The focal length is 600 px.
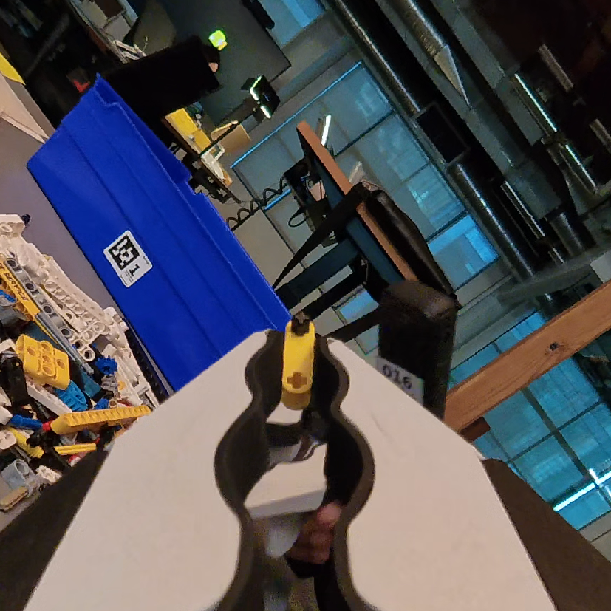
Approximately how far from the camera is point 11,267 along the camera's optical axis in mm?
334

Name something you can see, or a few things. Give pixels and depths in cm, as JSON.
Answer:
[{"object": "blue bin", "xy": [156, 232], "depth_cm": 51.1}]

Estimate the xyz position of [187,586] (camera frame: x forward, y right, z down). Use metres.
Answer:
(0.068, -0.015, 0.035)

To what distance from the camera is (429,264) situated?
1769mm

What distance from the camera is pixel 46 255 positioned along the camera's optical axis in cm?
43.5

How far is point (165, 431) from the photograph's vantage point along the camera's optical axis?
97 mm

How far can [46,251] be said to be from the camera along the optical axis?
458 millimetres

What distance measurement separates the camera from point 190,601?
0.218 ft

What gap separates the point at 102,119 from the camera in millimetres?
537

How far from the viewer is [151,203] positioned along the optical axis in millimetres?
515
